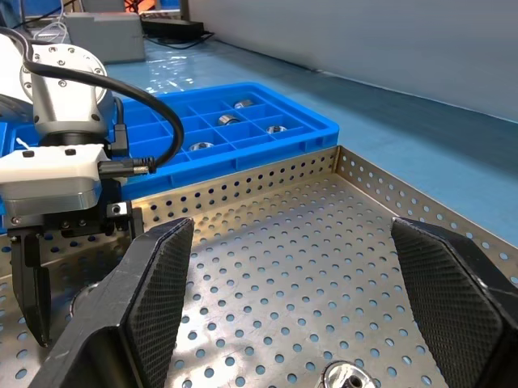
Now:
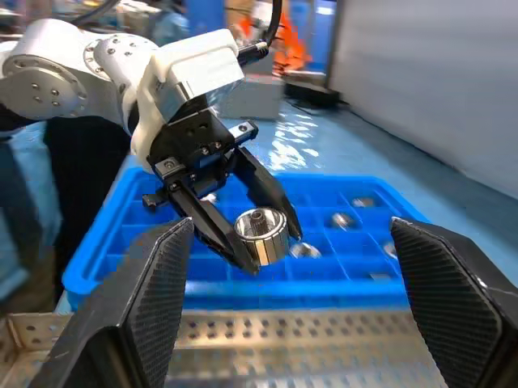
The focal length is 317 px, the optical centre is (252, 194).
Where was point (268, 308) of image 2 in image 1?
[181, 186]
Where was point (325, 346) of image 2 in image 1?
[237, 207]
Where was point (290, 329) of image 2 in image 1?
[206, 201]
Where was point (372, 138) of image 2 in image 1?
[242, 59]
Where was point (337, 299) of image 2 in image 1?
[234, 164]
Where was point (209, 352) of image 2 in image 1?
hidden
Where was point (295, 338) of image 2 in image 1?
[212, 208]
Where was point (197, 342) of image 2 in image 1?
hidden
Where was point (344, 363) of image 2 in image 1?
[254, 213]
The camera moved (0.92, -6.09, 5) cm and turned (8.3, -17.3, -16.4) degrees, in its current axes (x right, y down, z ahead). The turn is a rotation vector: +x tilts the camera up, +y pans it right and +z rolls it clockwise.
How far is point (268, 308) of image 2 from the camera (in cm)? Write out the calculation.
In image 1: (181, 186)
Lens distortion: small
Corrected for the turn = (181, 186) rotated by (-8.3, 17.3, 16.4) degrees = (275, 226)
Disparity in y = 226 - 308 = -82 px
Pixels from centre = 226 - 194 = 32 px
Depth = (focal length * move down - pixels from centre * move ahead) / disparity = (317 * (-6.09) - 32 * 5) / (-82) = (-1930.53 - 160) / (-82) = -2090.53 / (-82) = 25.5 cm
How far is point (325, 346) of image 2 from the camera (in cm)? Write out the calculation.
In image 1: (237, 207)
Lens distortion: small
Corrected for the turn = (237, 207) rotated by (-8.3, 17.3, 16.4) degrees = (324, 264)
Disparity in y = 264 - 346 = -82 px
Pixels from centre = 264 - 194 = 70 px
Depth = (focal length * move down - pixels from centre * move ahead) / disparity = (317 * (-6.09) - 70 * 5) / (-82) = (-1930.53 - 350) / (-82) = -2280.53 / (-82) = 27.8 cm
